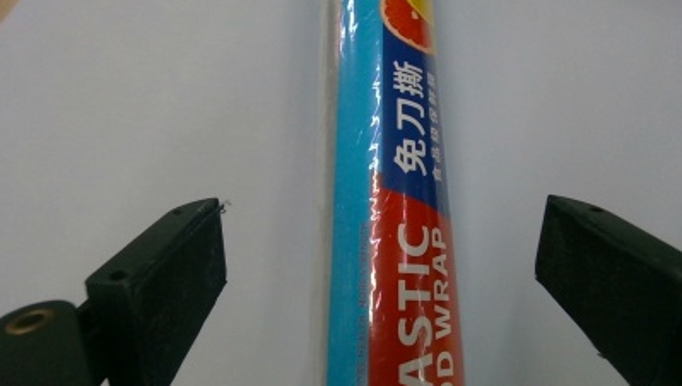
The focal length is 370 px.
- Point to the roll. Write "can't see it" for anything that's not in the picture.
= x=399, y=245
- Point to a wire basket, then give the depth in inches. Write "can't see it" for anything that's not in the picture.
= can't see it
